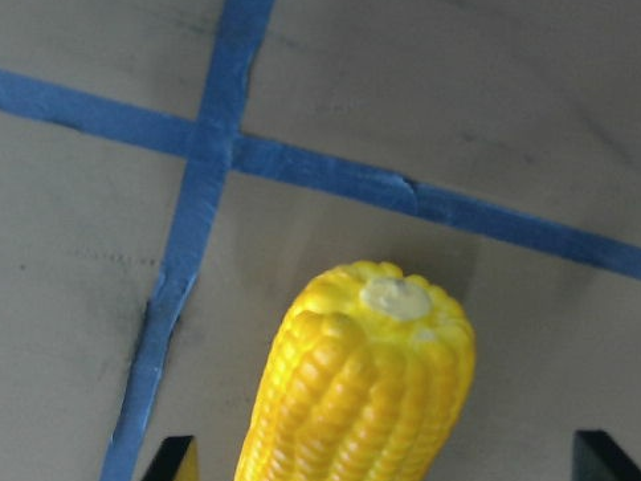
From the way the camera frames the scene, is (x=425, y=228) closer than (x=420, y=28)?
No

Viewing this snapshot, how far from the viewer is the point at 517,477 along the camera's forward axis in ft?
0.755

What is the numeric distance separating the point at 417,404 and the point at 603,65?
0.303 ft

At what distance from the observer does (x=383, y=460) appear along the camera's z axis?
14.5cm

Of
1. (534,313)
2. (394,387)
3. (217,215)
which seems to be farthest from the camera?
(534,313)

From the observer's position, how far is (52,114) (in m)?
0.144

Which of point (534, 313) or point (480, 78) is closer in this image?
point (480, 78)

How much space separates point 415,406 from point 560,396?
0.306ft

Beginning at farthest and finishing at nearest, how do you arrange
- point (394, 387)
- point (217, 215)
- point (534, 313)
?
point (534, 313), point (217, 215), point (394, 387)

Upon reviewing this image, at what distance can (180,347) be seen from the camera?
0.185 m

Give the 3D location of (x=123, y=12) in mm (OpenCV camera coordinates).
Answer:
(-43, -50, 133)

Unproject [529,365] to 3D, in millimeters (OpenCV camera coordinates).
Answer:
(68, 40, 199)

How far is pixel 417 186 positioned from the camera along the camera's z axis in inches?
6.34

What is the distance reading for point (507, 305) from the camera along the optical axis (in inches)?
7.27

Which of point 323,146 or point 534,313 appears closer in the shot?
point 323,146

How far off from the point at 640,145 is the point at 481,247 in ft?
0.161

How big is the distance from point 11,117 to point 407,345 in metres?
0.106

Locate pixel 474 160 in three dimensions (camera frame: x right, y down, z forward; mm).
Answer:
(40, -21, 158)

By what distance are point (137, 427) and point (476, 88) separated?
0.487 ft

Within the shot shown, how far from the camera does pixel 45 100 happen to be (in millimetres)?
142

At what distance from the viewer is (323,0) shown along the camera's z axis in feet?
0.440

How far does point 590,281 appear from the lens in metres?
0.182

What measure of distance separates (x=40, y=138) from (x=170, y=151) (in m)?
0.030
